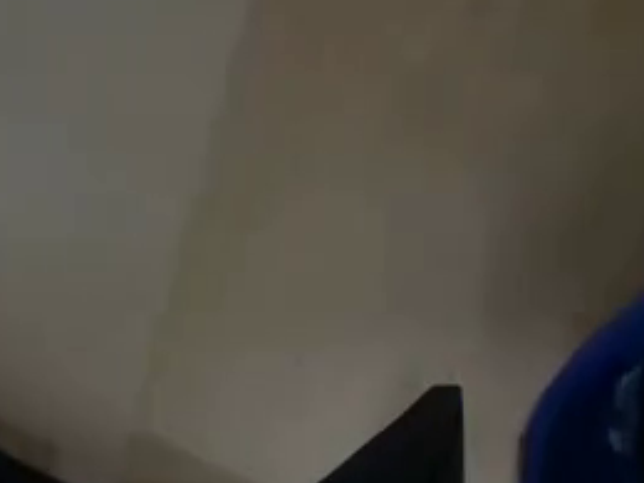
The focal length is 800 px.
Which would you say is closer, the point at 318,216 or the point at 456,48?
the point at 456,48

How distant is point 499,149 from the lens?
109 mm

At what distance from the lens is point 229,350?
0.480 ft

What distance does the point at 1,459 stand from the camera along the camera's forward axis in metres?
0.18

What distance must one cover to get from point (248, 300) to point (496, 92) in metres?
0.06

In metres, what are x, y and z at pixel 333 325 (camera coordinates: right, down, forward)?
(0.002, 0.014, 0.135)

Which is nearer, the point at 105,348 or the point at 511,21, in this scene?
the point at 511,21

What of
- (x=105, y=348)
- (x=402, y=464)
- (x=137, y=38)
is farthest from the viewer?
(x=105, y=348)

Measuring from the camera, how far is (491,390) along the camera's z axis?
0.13 metres

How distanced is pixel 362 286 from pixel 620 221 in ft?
0.14

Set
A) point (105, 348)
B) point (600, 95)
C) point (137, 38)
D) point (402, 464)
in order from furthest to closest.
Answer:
point (105, 348), point (137, 38), point (600, 95), point (402, 464)

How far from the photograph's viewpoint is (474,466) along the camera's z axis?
13.8 centimetres

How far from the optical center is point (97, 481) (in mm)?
178

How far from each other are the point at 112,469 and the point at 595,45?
13.0cm

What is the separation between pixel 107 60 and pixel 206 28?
0.058 ft

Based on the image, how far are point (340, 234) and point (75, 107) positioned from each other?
0.04 meters

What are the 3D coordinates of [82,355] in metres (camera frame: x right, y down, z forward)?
(-0.043, 0.022, 0.161)

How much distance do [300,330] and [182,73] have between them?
4.5 cm

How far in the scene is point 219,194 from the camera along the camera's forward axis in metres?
0.13

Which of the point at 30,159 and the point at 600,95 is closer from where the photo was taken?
the point at 600,95

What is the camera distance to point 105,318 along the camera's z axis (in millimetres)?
154

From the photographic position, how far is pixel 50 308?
15.8 centimetres

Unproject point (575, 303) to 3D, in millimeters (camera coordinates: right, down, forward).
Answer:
(38, 9, 115)
